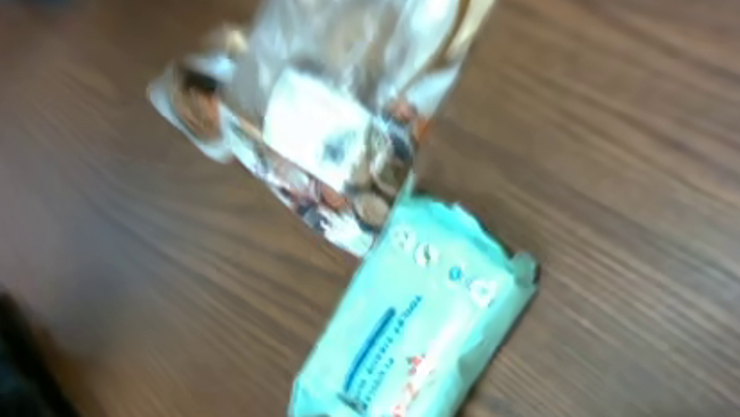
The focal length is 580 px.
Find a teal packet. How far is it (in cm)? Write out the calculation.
Location: (438, 294)
Endpoints: (339, 304), (471, 387)
Size in pixels = √((471 − 339)² + (387 − 304)²) = 156 px
Real size ≈ 7.0 cm
Distance = focal length × real size ÷ size in pixels = 580 × 7.0 ÷ 156 = 26.0 cm
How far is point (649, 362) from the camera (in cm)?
21.7
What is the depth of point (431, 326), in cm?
23.8
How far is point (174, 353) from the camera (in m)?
0.362
